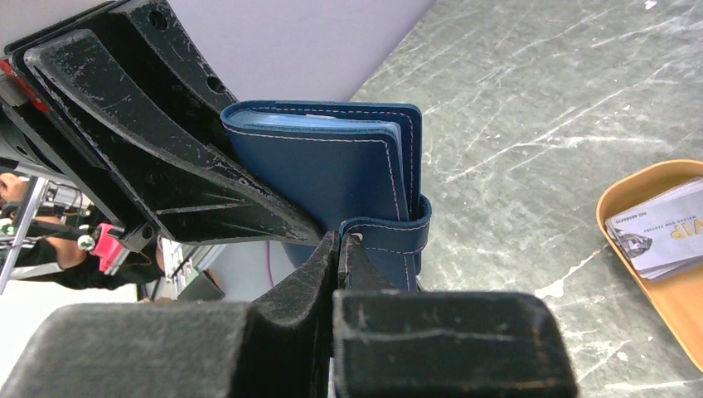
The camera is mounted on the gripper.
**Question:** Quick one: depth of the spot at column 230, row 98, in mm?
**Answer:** 164 millimeters

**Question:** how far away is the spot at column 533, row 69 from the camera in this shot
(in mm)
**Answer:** 490 millimeters

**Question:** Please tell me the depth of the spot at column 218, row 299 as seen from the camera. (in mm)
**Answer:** 775 millimeters

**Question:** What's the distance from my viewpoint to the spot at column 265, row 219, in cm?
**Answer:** 16.6 centimeters

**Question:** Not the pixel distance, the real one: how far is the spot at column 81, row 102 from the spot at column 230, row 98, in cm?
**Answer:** 5.7 centimeters

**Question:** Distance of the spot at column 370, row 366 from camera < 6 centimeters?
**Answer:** yes

